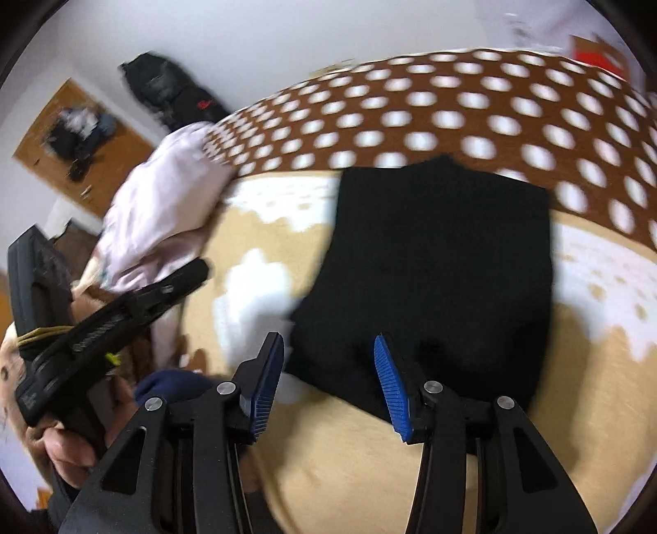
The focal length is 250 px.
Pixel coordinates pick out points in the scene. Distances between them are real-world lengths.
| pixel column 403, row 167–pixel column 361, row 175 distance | 4.2 centimetres |
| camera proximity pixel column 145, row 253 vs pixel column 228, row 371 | pixel column 228, row 371 |
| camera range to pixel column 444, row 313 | 16.5 centimetres |
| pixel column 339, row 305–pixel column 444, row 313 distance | 8.8 centimetres |
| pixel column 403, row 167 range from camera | 21.4 centimetres |
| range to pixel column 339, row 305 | 21.5 centimetres |
